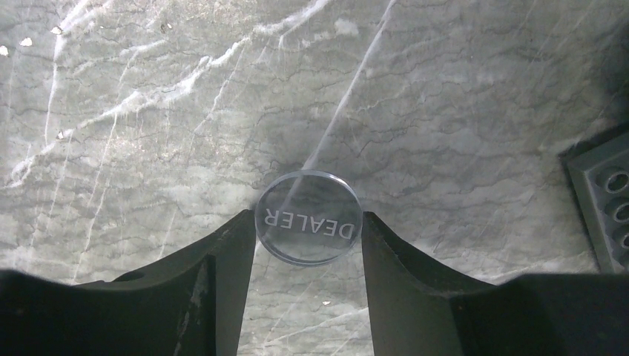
depth diff the surface at <35, 188> - the surface at <238, 265> - 3 cm
distance from the surface at <429, 156> to the surface at <613, 103> - 8 cm
the surface at <35, 188> ↔ the surface at <416, 133> distance - 17 cm
